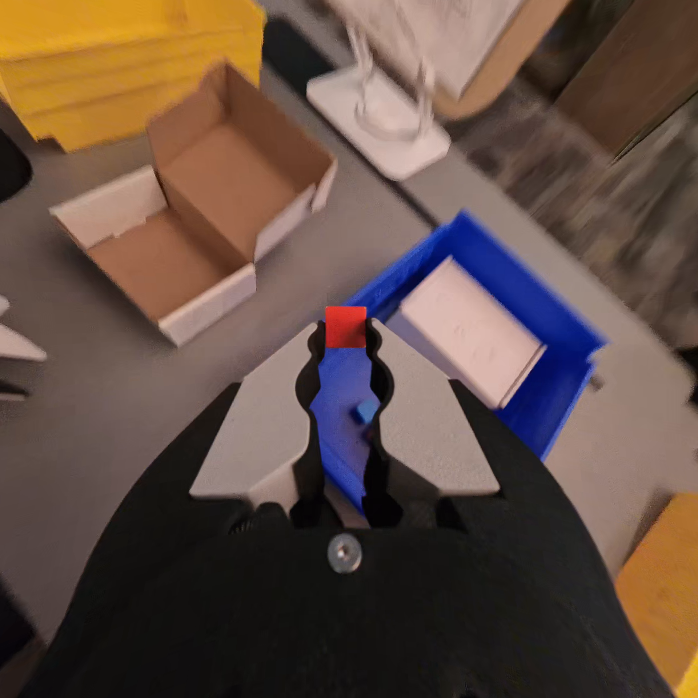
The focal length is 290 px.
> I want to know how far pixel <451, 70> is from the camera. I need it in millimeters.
Around 320 millimetres.
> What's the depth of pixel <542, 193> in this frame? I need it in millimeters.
1729 millimetres or so.
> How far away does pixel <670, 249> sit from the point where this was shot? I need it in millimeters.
About 1836 millimetres.
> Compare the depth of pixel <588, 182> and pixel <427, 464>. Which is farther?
It's pixel <588, 182>.
